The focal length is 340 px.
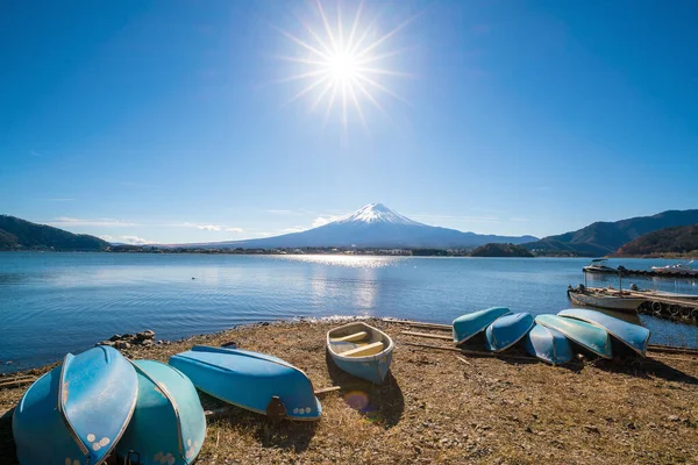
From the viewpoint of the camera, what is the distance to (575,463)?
19.6ft

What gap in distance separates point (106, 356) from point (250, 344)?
25.5ft

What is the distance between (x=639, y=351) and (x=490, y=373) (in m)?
5.09

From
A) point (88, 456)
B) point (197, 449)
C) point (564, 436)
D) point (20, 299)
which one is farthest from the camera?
point (20, 299)

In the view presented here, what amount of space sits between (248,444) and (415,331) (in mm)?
12359

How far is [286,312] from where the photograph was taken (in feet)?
93.4

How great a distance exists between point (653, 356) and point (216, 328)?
21.6 m

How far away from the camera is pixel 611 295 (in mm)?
31844

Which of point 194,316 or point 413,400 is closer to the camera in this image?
point 413,400

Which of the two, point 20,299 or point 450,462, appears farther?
point 20,299

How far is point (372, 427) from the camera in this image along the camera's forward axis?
7316mm

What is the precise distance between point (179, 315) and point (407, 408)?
73.7 ft

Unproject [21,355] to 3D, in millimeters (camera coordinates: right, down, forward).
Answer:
(-14881, 5577, 15656)

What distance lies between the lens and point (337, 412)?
801cm

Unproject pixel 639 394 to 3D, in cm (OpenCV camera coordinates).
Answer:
(771, 431, 915)

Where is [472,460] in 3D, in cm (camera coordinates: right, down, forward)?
(217, 401, 605)

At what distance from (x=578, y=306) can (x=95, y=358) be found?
38.9 meters

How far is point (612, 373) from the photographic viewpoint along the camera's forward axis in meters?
10.8

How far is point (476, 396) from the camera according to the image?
8977mm

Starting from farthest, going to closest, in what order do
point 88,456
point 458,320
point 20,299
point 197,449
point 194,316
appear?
point 20,299
point 194,316
point 458,320
point 197,449
point 88,456

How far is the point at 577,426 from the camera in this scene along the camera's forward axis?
7.31 meters

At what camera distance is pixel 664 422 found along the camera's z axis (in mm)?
7492

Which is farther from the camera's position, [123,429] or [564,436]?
[564,436]
